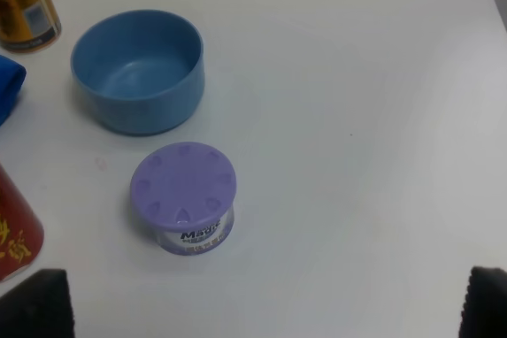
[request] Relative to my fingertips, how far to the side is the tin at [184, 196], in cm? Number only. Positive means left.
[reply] +5.0
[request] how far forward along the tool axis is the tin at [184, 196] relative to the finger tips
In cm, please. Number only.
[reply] 25.0
